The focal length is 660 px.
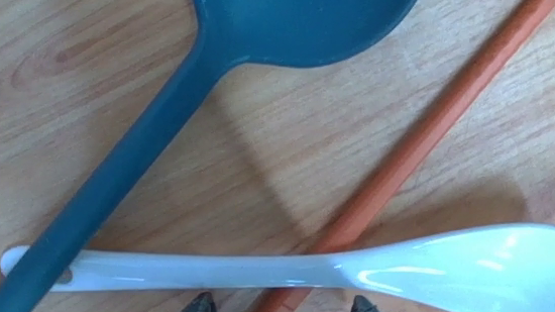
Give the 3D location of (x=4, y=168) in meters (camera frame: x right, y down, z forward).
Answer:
(-0.055, 0.003, 0.133)

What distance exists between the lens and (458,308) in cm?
15.0

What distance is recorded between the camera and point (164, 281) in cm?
14.3

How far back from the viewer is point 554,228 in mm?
148

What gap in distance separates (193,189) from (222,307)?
3.0 cm

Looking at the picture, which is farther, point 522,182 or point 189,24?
point 522,182

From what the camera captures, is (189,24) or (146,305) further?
(146,305)

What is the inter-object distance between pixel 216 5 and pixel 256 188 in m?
0.039

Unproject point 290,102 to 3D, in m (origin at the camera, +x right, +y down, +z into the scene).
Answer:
(0.003, -0.011, 0.135)

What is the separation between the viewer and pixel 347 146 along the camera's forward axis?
0.140 m

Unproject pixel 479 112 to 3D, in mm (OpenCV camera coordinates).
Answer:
(43, -9, 141)

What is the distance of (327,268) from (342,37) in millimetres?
50

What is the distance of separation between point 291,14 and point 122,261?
0.063 m

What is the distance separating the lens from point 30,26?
4.90 inches

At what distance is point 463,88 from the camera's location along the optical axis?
135 millimetres

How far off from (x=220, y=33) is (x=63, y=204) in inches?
1.91

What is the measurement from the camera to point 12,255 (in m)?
0.139

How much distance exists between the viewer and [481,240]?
0.146m

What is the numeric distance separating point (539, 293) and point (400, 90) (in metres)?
0.059

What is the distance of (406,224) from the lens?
148 millimetres
